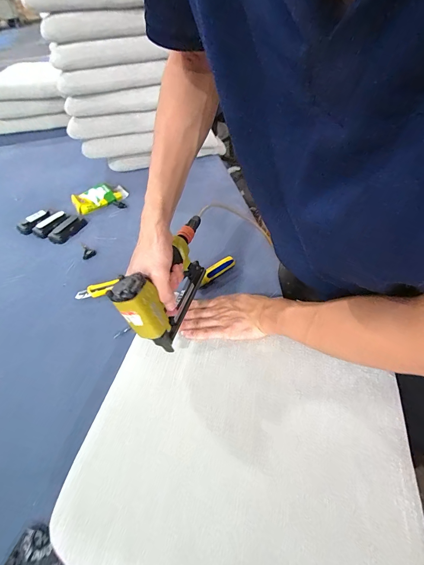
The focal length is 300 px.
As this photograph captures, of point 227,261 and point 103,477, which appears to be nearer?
point 103,477

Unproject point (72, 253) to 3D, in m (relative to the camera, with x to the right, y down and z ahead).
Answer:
(-0.365, -0.076, 0.781)

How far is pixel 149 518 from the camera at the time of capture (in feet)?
1.14

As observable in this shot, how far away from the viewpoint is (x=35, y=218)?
86.5cm

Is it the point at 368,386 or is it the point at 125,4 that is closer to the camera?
the point at 368,386

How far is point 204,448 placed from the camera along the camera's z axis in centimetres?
39.4

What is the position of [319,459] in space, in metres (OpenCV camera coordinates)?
(0.137, 0.226, 0.378)

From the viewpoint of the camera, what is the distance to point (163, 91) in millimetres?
410

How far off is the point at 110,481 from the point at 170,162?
43.0cm

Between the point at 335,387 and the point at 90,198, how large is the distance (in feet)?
2.73

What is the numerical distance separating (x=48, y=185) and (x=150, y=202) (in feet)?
2.88

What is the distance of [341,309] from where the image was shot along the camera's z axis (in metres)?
0.32

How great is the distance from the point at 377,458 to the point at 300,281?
0.807 ft

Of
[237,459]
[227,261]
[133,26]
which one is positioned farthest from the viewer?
[133,26]

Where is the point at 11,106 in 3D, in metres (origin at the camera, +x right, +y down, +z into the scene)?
(-0.857, -0.751, 1.275)

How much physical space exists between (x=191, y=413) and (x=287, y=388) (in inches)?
5.72

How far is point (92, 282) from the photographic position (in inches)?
28.33

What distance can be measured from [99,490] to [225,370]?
0.730 feet

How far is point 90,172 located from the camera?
1.12 metres

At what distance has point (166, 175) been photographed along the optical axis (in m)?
0.42

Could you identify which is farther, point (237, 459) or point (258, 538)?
point (237, 459)

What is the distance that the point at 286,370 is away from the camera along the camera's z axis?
458 millimetres

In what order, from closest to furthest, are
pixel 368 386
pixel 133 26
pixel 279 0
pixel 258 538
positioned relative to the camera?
pixel 279 0, pixel 258 538, pixel 368 386, pixel 133 26
